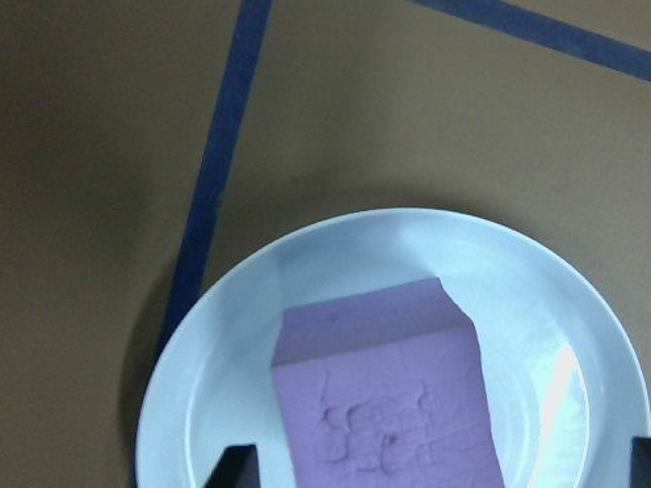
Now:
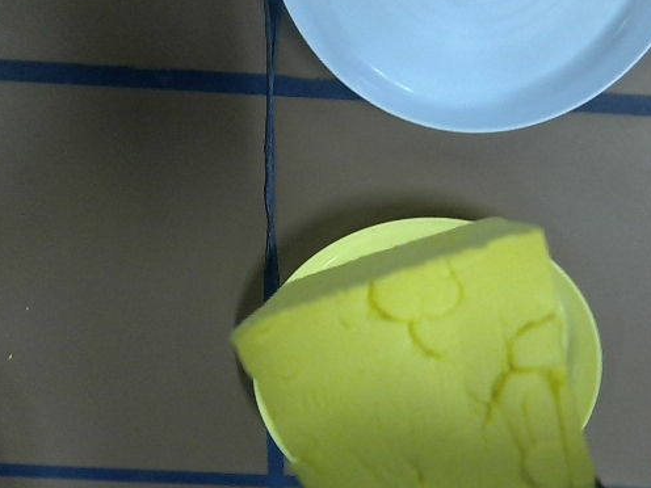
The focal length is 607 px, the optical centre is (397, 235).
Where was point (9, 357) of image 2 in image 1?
out of view
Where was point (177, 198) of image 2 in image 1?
out of view
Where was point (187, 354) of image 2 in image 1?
out of view
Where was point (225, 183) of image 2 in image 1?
out of view
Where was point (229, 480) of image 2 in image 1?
out of view
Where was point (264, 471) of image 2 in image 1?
out of view
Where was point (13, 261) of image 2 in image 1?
out of view
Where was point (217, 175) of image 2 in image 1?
out of view
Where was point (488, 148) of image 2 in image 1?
out of view
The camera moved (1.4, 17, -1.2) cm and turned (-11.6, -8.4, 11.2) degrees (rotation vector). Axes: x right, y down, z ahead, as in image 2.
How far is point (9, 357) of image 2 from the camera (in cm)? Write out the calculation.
Match in image 1: out of view, so can't triangulate
Depth: about 35.9 cm
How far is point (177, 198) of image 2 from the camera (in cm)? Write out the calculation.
Match in image 1: out of view, so can't triangulate
Depth: about 32.5 cm
